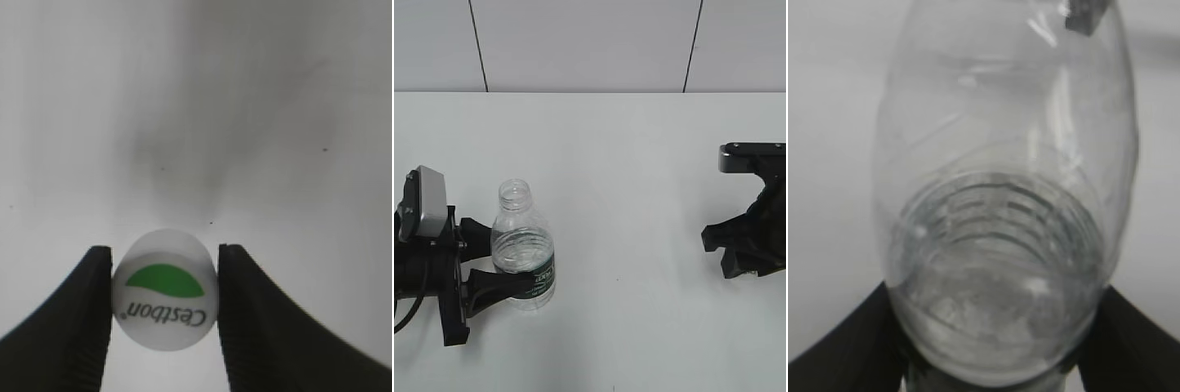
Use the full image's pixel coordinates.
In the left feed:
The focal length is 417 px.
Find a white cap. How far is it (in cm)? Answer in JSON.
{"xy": [164, 290], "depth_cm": 10.5}
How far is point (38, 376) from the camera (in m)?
0.063
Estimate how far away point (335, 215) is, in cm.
15.3
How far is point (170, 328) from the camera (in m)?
0.108
